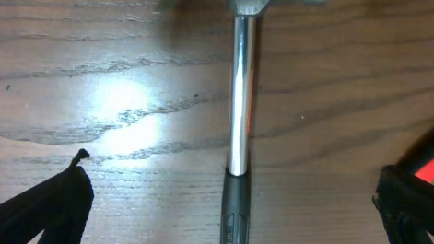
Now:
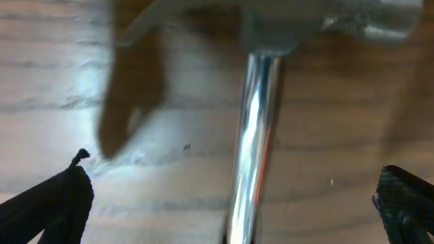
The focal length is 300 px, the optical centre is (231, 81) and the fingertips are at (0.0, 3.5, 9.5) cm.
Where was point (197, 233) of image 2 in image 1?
[206, 169]
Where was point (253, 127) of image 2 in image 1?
[242, 75]
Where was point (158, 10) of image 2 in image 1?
out of view
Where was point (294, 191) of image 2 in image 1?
[276, 128]
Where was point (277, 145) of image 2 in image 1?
[261, 90]
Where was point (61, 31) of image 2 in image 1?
[111, 14]
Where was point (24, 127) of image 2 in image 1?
[77, 88]
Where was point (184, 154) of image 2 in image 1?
[194, 101]
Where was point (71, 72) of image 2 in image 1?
[116, 43]
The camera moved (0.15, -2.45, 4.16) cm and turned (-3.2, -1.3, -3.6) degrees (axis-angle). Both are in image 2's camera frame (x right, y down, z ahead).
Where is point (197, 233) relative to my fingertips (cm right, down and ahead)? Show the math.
Same point in image 1: (206, 169)
Lens distortion: small
With the camera's turn undone = (206, 169) rotated by (3.2, 1.3, 3.6) degrees = (208, 149)
Parallax in y = 149 − 233 = -84 px
Pixels from centre = 149 − 81 = 68 px
Depth = (focal length × move down − pixels from centre × move ahead) ÷ parallax = (300 × (-2.45) − 68 × 4.16) ÷ (-84) = (-735 − 282.88) ÷ (-84) = -1017.88 ÷ (-84) = 12.1 cm
Right of the camera = (x − centre x) × depth ÷ focal length = (197 − 231) × 12.1 ÷ 300 = -1.4 cm
Down from the camera = (y − centre y) × depth ÷ focal length = (233 − 81) × 12.1 ÷ 300 = 6.1 cm
Offset = (right, down, depth) − fingertips = (-1.4, 6.1, 12.1) − (0.0, 3.5, 9.5) = (-1.4, 2.6, 2.6) cm
Between the fingers? no
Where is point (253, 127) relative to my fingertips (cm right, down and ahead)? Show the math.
Same point in image 1: (242, 75)
Lens distortion: small
With the camera's turn undone = (242, 75) rotated by (3.2, 1.3, 3.6) degrees = (250, 59)
Parallax in y = 59 − 127 = -68 px
Pixels from centre = 59 − 81 = -22 px
Depth = (focal length × move down − pixels from centre × move ahead) ÷ parallax = (300 × (-2.45) − (-22) × 4.16) ÷ (-68) = (-735 − (-91.52)) ÷ (-68) = -643.48 ÷ (-68) = 9.5 cm
Right of the camera = (x − centre x) × depth ÷ focal length = (253 − 231) × 9.5 ÷ 300 = 0.7 cm
Down from the camera = (y − centre y) × depth ÷ focal length = (127 − 81) × 9.5 ÷ 300 = 1.5 cm
Offset = (right, down, depth) − fingertips = (0.7, 1.5, 9.5) − (0.0, 3.5, 9.5) = (0.7, -2.0, 0.0) cm
Between the fingers? no
